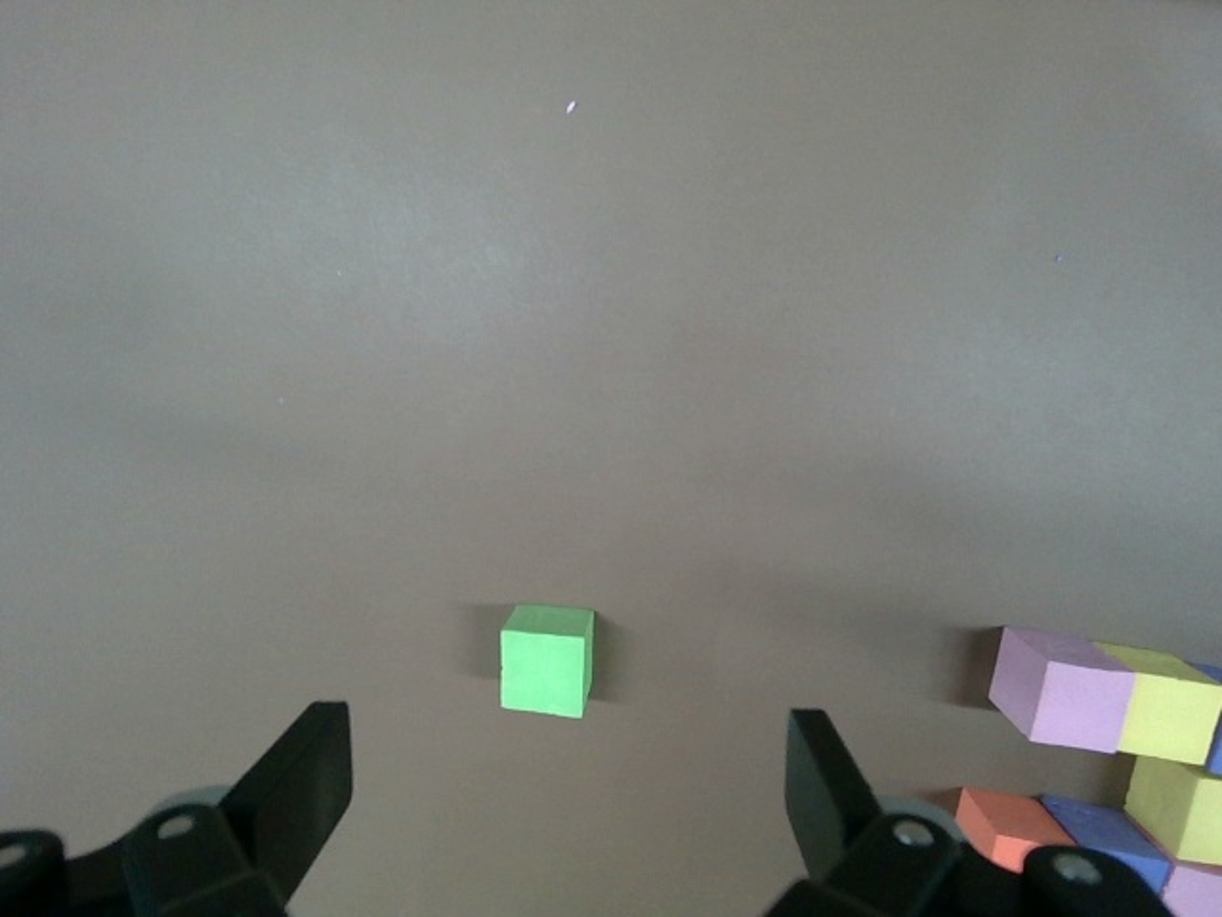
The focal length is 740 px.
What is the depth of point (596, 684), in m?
0.585
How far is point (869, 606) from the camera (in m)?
0.563
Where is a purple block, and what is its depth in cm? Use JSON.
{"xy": [1066, 692], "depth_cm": 50.0}
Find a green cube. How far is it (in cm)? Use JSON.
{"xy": [545, 639], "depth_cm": 51.8}
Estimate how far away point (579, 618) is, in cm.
55.5
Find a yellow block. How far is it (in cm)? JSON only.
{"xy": [1177, 702], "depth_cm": 50.4}
